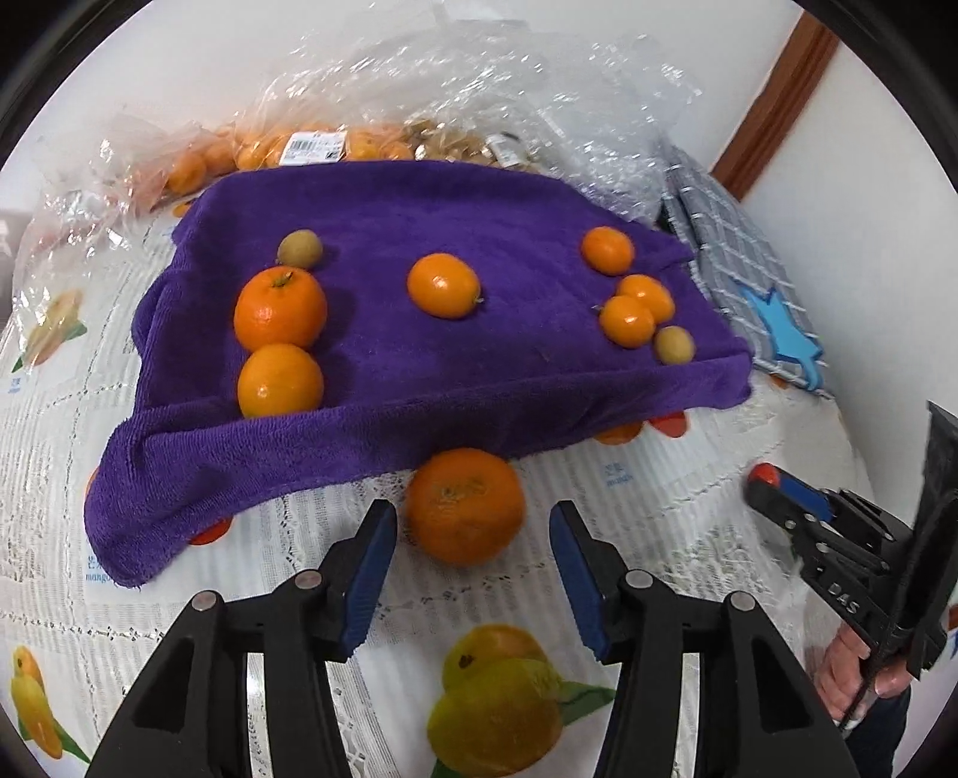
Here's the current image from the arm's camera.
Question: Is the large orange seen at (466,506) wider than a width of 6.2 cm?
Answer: nope

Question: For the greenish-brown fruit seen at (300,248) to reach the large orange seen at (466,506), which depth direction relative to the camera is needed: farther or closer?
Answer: closer

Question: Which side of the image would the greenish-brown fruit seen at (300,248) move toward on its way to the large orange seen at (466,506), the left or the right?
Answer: right

